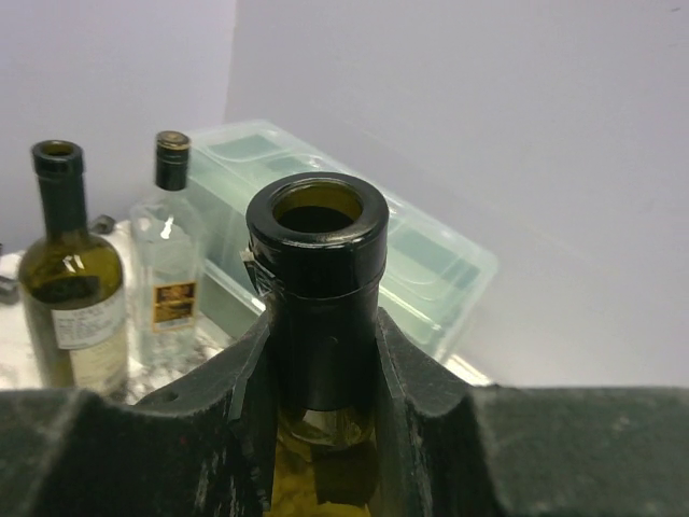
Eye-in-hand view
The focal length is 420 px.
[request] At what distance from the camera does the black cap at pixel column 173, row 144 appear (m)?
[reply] Around 0.358 m
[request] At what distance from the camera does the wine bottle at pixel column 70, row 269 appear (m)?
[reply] Around 0.313 m
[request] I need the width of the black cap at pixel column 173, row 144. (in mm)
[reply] Around 26 mm
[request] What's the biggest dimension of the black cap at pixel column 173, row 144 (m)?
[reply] Around 0.051 m
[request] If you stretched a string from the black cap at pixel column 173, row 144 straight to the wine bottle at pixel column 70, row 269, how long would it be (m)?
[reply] Around 0.129 m
